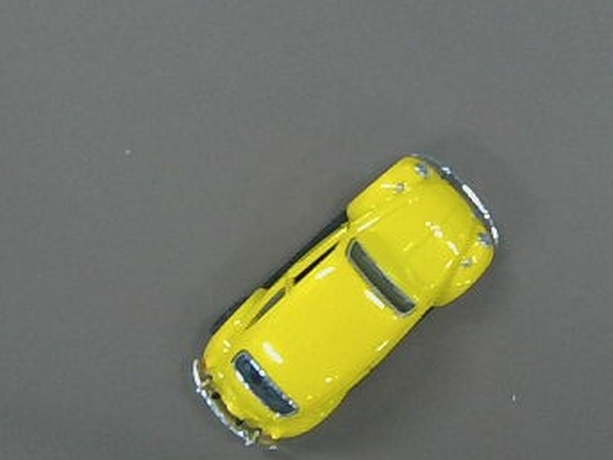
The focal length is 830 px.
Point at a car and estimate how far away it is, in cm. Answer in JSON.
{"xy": [413, 238], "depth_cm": 27.1}
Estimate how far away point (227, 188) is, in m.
0.29
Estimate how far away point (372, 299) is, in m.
0.27
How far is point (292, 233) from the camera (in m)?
0.29
